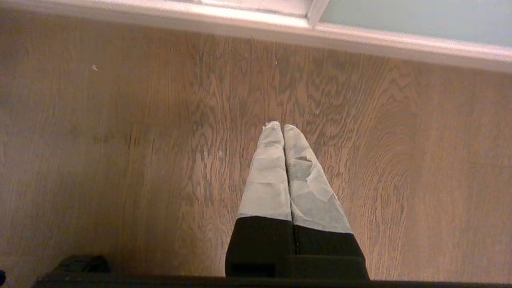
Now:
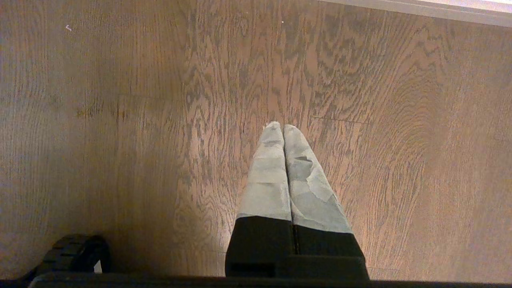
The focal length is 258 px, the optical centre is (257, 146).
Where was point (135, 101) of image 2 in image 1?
[146, 128]
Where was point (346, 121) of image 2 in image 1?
[335, 146]
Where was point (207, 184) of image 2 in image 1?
[209, 205]
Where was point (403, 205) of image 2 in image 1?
[393, 226]
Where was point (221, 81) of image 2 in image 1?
[223, 112]
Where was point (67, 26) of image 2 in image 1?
[93, 66]
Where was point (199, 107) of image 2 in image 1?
[203, 134]
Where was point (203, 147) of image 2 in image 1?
[206, 171]
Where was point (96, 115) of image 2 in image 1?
[110, 142]
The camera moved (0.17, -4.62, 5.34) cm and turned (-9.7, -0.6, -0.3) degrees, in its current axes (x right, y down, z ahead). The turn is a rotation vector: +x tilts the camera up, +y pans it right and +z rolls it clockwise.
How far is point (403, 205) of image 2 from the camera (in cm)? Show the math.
Same point in image 1: (393, 226)
Lens distortion: small
Without the rotation = (393, 226) rotated by (9.7, 0.6, 0.3) degrees = (391, 181)
Parallax in y = 181 - 205 = -24 px
Pixels from centre = 181 - 146 = 35 px
Depth = (focal length * move down - pixels from centre * move ahead) / parallax = (258 * (-4.62) - 35 * 5.34) / (-24) = (-1191.96 - 186.9) / (-24) = -1378.86 / (-24) = 57.5 cm
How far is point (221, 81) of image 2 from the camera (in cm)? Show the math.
Same point in image 1: (223, 112)
Lens distortion: small
Without the rotation = (223, 112) rotated by (9.7, 0.6, 0.3) degrees = (225, 66)
Parallax in y = 66 - 81 = -15 px
Pixels from centre = 66 - 146 = -80 px
Depth = (focal length * move down - pixels from centre * move ahead) / parallax = (258 * (-4.62) - (-80) * 5.34) / (-15) = (-1191.96 - (-427.2)) / (-15) = -764.76 / (-15) = 51.0 cm
